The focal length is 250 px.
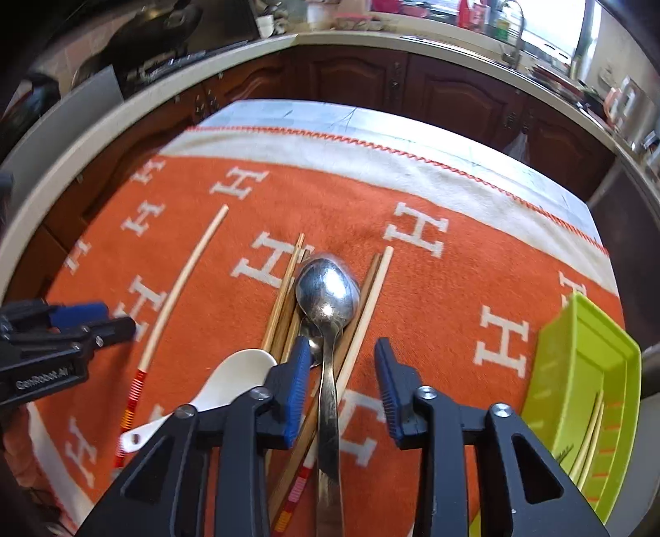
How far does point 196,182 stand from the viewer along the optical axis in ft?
0.744

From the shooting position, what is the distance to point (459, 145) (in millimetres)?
281

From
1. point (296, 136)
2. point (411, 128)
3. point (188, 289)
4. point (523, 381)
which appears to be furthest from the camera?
point (411, 128)

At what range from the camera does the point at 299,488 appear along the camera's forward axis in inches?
3.98

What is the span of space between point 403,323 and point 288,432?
4.14 inches

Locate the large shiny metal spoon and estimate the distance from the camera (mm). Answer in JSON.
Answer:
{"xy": [329, 289], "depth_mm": 150}

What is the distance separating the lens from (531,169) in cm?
27.8

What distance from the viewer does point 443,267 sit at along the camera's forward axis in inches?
6.91

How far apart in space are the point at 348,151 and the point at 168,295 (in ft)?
0.731

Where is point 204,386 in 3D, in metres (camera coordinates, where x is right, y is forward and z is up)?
(-0.084, 0.131, -0.063)

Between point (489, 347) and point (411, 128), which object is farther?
point (411, 128)

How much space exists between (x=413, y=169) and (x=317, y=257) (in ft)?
0.482

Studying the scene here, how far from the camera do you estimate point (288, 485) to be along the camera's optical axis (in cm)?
10.1

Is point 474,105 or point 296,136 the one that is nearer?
point 296,136

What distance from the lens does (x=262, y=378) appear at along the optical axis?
0.393 feet

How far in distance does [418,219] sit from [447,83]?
661 millimetres

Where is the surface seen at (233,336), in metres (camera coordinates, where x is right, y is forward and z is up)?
(-0.067, 0.148, -0.033)

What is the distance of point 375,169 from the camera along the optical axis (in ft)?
0.762
